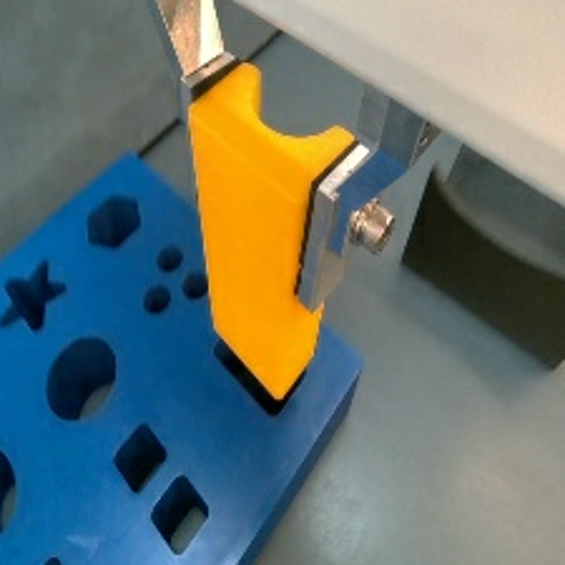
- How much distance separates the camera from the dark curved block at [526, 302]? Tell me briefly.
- The distance between the lens and the dark curved block at [526, 302] is 26.2cm.
